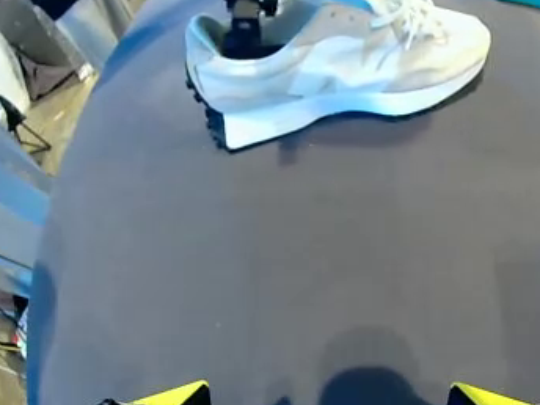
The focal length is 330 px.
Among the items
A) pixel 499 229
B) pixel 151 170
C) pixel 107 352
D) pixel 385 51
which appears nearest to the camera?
pixel 499 229

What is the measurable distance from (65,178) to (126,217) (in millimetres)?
163

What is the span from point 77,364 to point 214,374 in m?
0.163

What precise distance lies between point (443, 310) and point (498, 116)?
200 mm

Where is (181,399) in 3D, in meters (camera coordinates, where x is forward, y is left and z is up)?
(0.087, 0.030, -0.059)

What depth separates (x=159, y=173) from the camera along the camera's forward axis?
1.091ft

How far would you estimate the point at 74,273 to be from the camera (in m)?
0.314

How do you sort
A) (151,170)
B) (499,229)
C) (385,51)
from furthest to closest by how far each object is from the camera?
1. (151,170)
2. (385,51)
3. (499,229)

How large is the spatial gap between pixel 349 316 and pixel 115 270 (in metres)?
0.225

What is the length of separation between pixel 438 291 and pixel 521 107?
0.723ft

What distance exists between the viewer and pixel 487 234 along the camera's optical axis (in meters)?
0.214

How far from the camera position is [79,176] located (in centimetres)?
38.2

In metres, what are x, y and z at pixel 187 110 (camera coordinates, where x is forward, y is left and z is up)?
(0.365, 0.097, 0.108)

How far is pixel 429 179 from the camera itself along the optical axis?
24.8cm

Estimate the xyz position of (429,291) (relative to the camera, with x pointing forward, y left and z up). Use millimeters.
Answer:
(209, -113, -61)

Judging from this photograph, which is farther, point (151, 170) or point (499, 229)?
point (151, 170)

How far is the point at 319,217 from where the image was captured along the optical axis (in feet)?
0.849

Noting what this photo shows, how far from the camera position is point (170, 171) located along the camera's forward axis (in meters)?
0.328

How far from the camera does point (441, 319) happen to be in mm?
197

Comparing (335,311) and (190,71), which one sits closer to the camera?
(335,311)

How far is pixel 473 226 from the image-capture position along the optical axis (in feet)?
0.720

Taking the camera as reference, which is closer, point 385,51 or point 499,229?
point 499,229

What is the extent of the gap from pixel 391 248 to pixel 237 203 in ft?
0.441
